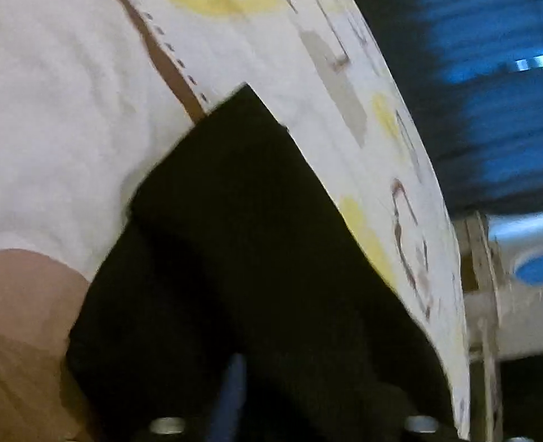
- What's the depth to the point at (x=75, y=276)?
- 0.101m
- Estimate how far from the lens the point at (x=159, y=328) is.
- 0.110m
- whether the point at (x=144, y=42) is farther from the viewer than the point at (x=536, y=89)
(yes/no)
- No
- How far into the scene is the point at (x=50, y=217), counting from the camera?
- 0.099m
